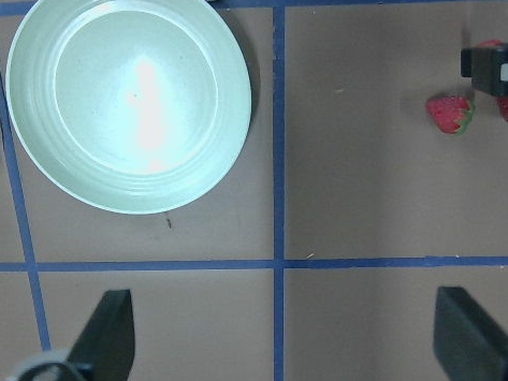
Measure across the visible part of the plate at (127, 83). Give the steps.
Physical span ≈ 19.4 cm
Opposite edges: (6, 90), (249, 90)
Span in pixels = 249 − 6 = 243 px
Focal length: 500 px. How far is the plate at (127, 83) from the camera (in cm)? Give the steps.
Depth = focal length × physical span ÷ span in pixels = 500 × 19.4 ÷ 243 = 39.9 cm
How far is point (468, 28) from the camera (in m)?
0.40
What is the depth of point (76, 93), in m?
0.42
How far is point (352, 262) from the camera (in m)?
0.47
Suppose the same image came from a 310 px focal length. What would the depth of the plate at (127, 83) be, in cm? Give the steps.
Depth = focal length × physical span ÷ span in pixels = 310 × 19.4 ÷ 243 = 24.7 cm
